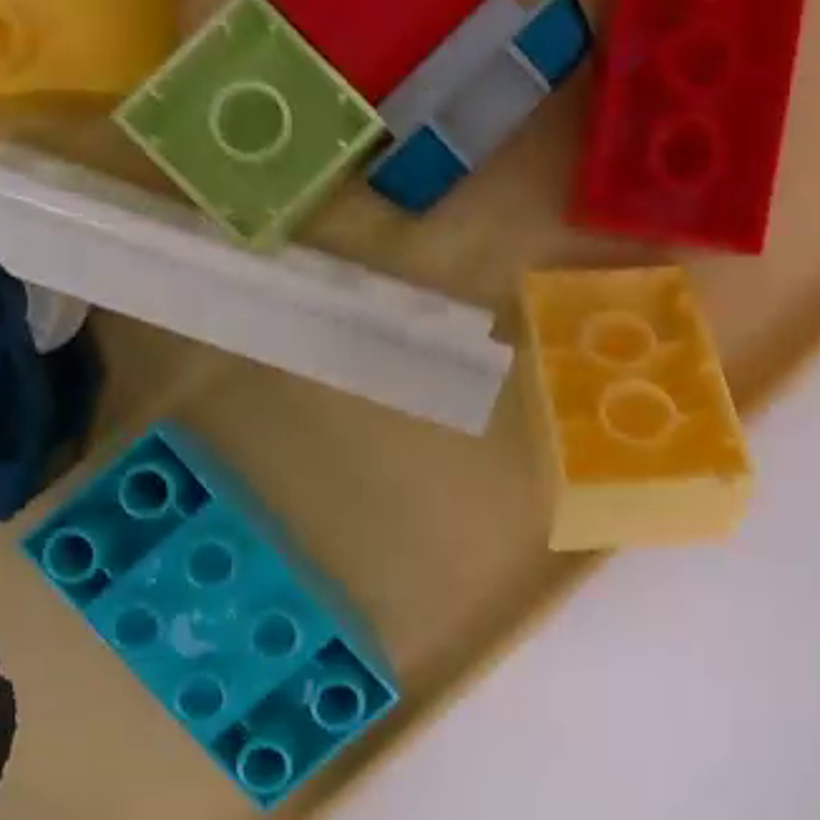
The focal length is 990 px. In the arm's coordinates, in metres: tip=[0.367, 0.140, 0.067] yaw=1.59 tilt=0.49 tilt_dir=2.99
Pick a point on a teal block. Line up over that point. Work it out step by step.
Teal block: pixel (210, 615)
Going straight down, the gripper lands at: (429, 518)
Error right in the image ≈ -0.038 m
Error up in the image ≈ -0.012 m
Image right, in the arm's axes = (cos(yaw), sin(yaw)) = (cos(1.59), sin(1.59)) = (-0.019, 1.000)
Image up, in the arm's axes = (-sin(yaw), cos(yaw)) = (-1.000, -0.019)
Move = error right × image right + error up × image up = -0.038 × (-0.019, 1.000) + (-0.012) × (-1.000, -0.019) = (0.013, -0.038) m
New position = tip + move = (0.367, 0.140) + (0.013, -0.038) = (0.380, 0.102) m
Distance to move = √(0.013² + (-0.038)²) = 0.040 m
Lined up to begin with (within 0.02 m)? 0.040 ≥ 0.02, so no
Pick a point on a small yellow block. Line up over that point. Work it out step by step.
Small yellow block: pixel (635, 413)
Going straight down, the gripper lands at: (429, 518)
Error right in the image ≈ 0.032 m
Error up in the image ≈ 0.021 m
Image right, in the arm's axes = (cos(yaw), sin(yaw)) = (cos(1.59), sin(1.59)) = (-0.019, 1.000)
Image up, in the arm's axes = (-sin(yaw), cos(yaw)) = (-1.000, -0.019)
Move = error right × image right + error up × image up = 0.032 × (-0.019, 1.000) + 0.021 × (-1.000, -0.019) = (-0.022, 0.032) m
New position = tip + move = (0.367, 0.140) + (-0.022, 0.032) = (0.345, 0.172) m
Distance to move = √((-0.022)² + 0.032²) = 0.039 m
Lined up to begin with (within 0.02 m)? 0.039 ≥ 0.02, so no
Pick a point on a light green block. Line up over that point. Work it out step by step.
Light green block: pixel (250, 114)
Going straight down, the gripper lands at: (429, 518)
Error right in the image ≈ -0.031 m
Error up in the image ≈ 0.072 m
Image right, in the arm's axes = (cos(yaw), sin(yaw)) = (cos(1.59), sin(1.59)) = (-0.019, 1.000)
Image up, in the arm's axes = (-sin(yaw), cos(yaw)) = (-1.000, -0.019)
Move = error right × image right + error up × image up = -0.031 × (-0.019, 1.000) + 0.072 × (-1.000, -0.019) = (-0.071, -0.032) m
New position = tip + move = (0.367, 0.140) + (-0.071, -0.032) = (0.296, 0.108) m
Distance to move = √((-0.071)² + (-0.032)²) = 0.078 m
Lined up to begin with (within 0.02 m)? 0.078 ≥ 0.02, so no
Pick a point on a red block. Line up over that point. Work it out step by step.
Red block: pixel (700, 54)
Going straight down, the gripper lands at: (429, 518)
Error right in the image ≈ 0.046 m
Error up in the image ≈ 0.083 m
Image right, in the arm's axes = (cos(yaw), sin(yaw)) = (cos(1.59), sin(1.59)) = (-0.019, 1.000)
Image up, in the arm's axes = (-sin(yaw), cos(yaw)) = (-1.000, -0.019)
Move = error right × image right + error up × image up = 0.046 × (-0.019, 1.000) + 0.083 × (-1.000, -0.019) = (-0.084, 0.044) m
New position = tip + move = (0.367, 0.140) + (-0.084, 0.044) = (0.283, 0.184) m
Distance to move = √((-0.084)² + 0.044²) = 0.095 m
Lined up to begin with (within 0.02 m)? 0.095 ≥ 0.02, so no
